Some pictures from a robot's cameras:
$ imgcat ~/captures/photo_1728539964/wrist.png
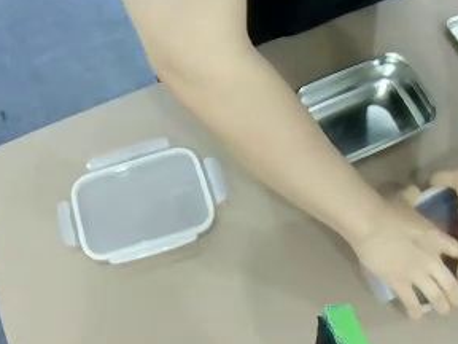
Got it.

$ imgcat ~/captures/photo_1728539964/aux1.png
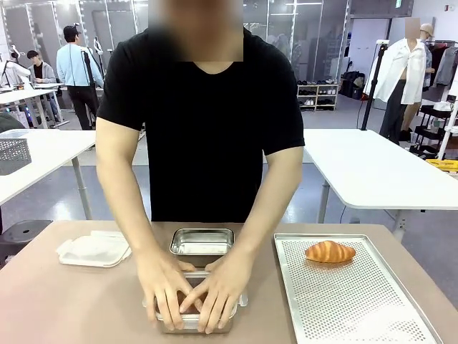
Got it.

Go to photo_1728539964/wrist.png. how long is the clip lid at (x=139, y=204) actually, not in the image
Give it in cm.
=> About 23.5cm.
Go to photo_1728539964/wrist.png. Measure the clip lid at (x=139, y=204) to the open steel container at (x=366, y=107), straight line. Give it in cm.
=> About 36.4cm.
